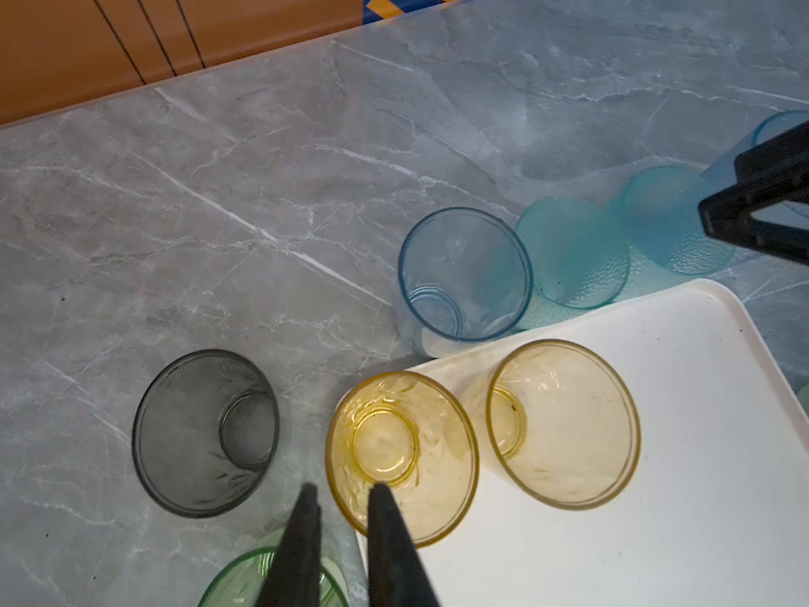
How much do I need to move up or down, in my own frame, to center the gripper on the tray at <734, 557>?
down: 25.3 centimetres
sideways move needed to align with the tray?
right: 30.5 centimetres
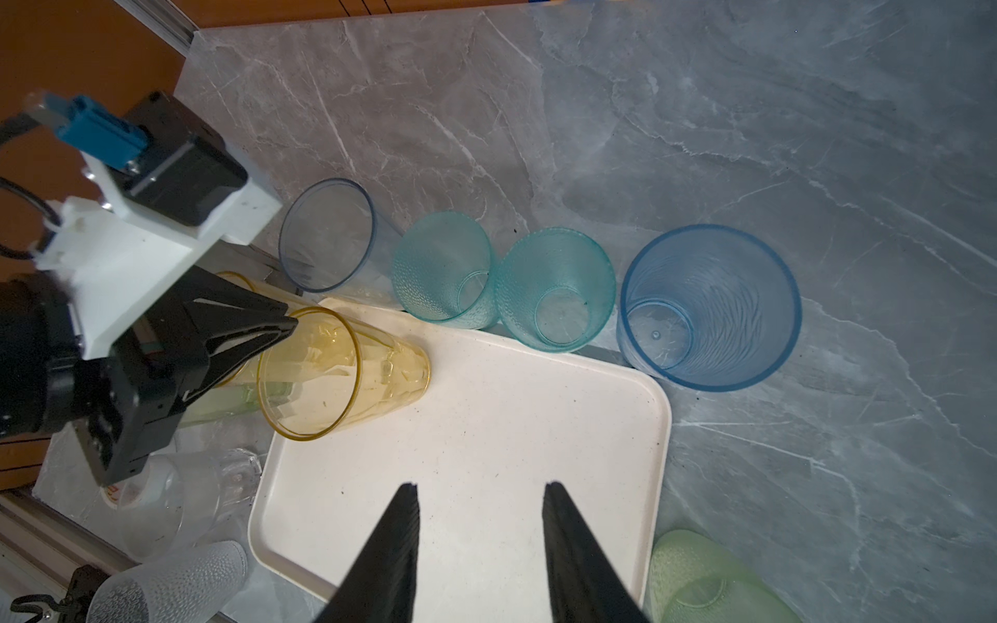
sideways move needed to align with the frosted blue tumbler at <745, 310>?
right: 16.4 centimetres
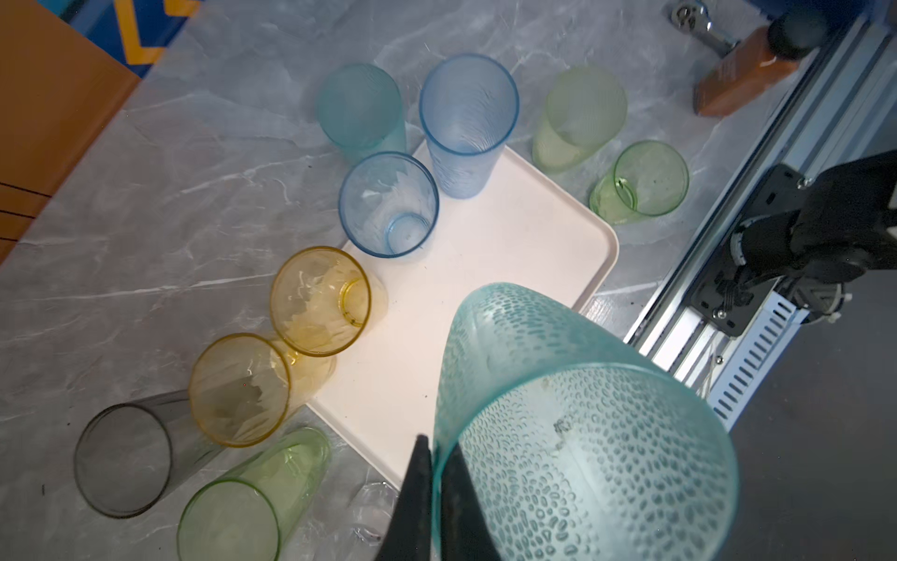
sideways move needed to align with the frosted blue tumbler at <468, 94>?
right: 3.5 centimetres
